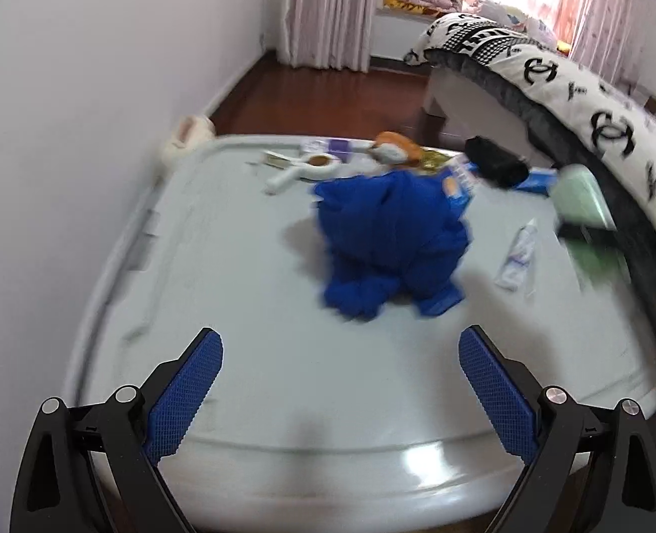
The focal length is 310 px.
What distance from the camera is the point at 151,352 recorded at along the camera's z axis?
217 mm

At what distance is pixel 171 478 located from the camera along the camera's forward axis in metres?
0.158

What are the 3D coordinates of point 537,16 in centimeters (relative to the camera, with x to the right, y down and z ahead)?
(158.6, -189.4, 134.0)

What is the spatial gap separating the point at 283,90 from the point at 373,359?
5.206 ft

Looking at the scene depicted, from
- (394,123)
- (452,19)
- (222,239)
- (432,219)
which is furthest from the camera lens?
(394,123)

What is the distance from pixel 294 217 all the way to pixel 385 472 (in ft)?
0.836

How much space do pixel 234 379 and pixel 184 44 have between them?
937mm

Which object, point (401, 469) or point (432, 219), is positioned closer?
point (401, 469)

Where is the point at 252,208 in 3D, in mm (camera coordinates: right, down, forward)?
(-83, -62, 326)

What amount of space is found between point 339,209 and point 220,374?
16.0cm

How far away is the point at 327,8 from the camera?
1.311m

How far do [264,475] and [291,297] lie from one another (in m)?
0.148

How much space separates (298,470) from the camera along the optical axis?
0.585 ft

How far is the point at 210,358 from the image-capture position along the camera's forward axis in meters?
0.101

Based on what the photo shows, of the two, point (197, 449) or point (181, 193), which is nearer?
point (197, 449)

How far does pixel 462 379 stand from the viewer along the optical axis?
0.226m

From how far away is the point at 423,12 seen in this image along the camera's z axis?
1383 mm

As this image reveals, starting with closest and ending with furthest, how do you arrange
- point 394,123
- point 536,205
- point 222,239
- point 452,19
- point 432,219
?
point 432,219 → point 222,239 → point 536,205 → point 452,19 → point 394,123

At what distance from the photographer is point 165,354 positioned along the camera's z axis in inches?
8.59

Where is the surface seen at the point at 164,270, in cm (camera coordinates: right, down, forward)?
(-15.4, 0.5, 26.2)

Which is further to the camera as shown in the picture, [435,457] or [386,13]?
[386,13]

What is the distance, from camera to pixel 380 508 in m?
0.160

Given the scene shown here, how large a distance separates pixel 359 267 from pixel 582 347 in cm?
26.3
